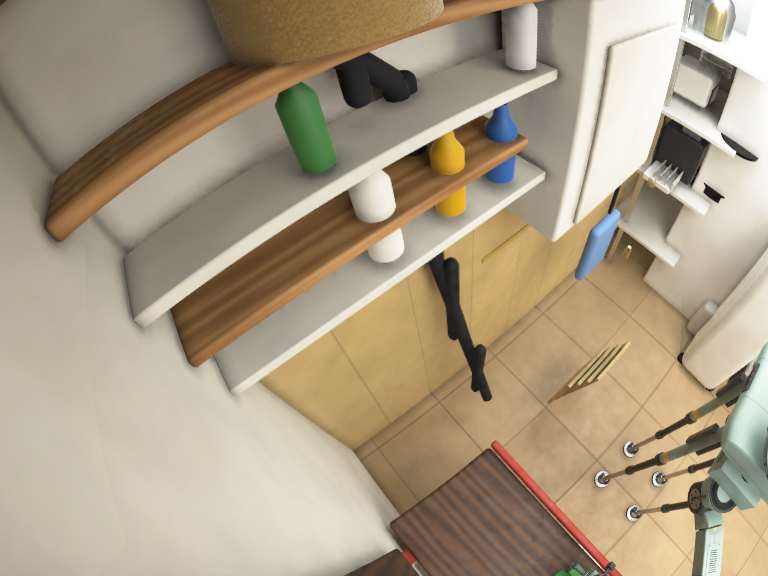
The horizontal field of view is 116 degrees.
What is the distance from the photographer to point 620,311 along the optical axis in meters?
2.230

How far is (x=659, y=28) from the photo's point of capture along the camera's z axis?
72.7 centimetres

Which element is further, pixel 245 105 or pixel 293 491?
pixel 293 491

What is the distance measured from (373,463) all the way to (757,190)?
256.8 cm

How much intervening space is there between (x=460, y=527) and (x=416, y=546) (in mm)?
172

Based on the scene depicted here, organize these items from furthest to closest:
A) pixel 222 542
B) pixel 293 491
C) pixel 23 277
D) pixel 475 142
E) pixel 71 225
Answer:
pixel 475 142, pixel 293 491, pixel 71 225, pixel 222 542, pixel 23 277

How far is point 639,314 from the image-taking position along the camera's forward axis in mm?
2185

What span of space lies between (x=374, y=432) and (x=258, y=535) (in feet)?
5.655

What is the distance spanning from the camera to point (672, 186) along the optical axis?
60.72 inches

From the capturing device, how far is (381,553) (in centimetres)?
89.9

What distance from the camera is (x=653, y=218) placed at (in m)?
2.082

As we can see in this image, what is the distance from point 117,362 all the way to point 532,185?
40.31 inches

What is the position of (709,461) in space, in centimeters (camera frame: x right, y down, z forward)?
(146.1, 77.9, 113.1)

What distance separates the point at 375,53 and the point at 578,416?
6.873 ft

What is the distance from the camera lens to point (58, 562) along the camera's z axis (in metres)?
0.132

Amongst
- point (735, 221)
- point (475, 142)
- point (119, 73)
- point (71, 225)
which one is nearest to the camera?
point (71, 225)

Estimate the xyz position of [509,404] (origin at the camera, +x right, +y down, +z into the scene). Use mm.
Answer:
(731, 679, 2061)

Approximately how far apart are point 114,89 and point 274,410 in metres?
0.919

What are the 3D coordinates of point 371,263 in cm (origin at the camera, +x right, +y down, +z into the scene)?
(-3.0, -5.8, 89.5)

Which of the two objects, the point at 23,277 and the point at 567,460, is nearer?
the point at 23,277

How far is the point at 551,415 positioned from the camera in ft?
6.461

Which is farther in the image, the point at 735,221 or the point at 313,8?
the point at 735,221

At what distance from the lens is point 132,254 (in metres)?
0.598
